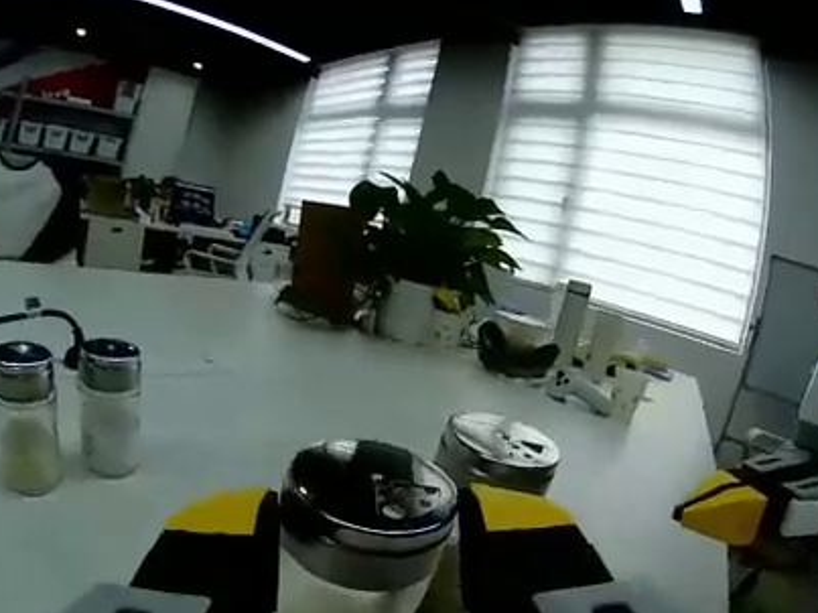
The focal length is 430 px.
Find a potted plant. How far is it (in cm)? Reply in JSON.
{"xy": [433, 242], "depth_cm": 84.5}
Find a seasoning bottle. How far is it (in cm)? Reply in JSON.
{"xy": [108, 360], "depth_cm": 22.3}
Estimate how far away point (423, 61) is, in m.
3.06
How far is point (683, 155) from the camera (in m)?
1.73
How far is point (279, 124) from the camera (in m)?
4.37
